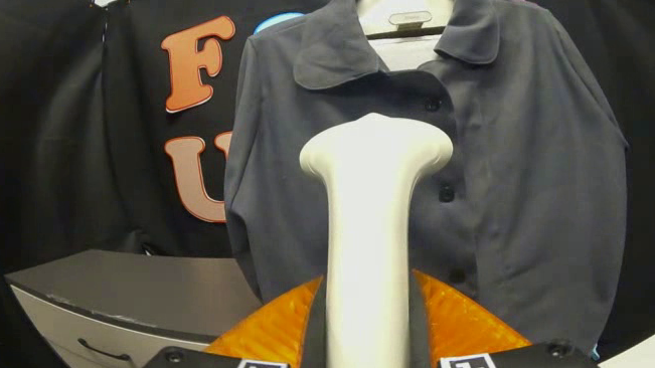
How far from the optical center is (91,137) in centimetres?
95.5

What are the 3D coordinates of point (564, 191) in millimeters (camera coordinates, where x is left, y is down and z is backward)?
(-254, 19, -290)

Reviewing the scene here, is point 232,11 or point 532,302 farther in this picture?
point 232,11

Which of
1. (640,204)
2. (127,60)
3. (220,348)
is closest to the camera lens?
(220,348)

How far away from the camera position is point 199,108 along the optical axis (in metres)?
1.024

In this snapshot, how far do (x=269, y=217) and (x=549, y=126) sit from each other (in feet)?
1.045

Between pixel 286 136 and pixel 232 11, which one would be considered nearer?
pixel 286 136

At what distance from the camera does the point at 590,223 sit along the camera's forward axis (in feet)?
0.900

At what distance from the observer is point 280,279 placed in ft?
1.033

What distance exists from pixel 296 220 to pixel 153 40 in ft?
3.759

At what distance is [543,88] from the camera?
0.299 meters

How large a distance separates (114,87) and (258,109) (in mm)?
1054

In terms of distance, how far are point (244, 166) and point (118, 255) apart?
53.3 cm

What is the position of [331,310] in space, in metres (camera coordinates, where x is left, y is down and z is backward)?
(0.000, 0.053, -0.111)

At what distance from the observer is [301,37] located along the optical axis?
0.346 metres

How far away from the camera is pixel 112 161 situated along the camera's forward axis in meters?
1.040

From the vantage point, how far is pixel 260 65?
1.147 feet
